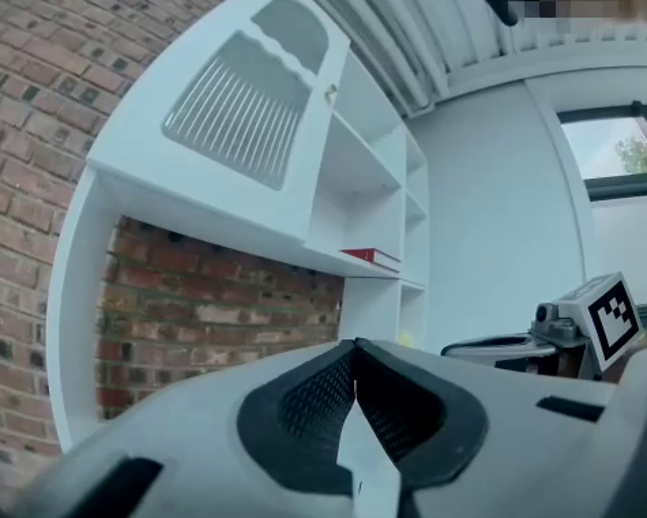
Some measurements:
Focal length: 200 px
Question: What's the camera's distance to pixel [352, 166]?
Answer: 59.4 cm

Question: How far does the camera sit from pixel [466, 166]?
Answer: 101.6 cm

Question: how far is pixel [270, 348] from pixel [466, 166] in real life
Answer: 139.9 cm

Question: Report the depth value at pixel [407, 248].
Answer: 86.7 cm

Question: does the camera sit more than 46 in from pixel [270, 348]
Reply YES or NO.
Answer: NO

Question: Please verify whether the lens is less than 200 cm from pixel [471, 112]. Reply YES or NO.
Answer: YES

